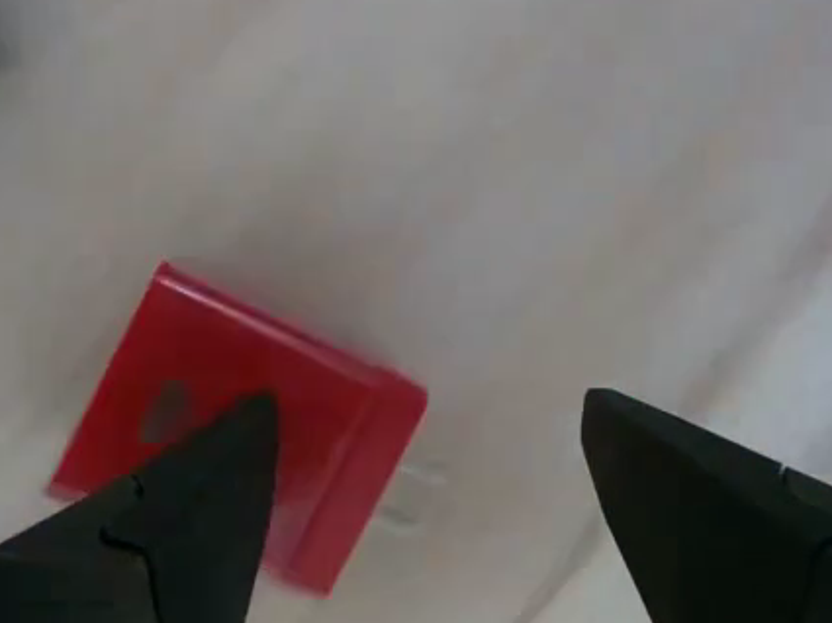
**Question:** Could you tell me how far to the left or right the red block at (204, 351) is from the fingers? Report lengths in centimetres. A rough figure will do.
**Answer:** 4 to the left

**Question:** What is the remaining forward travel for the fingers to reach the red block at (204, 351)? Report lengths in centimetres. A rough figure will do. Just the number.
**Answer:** 1

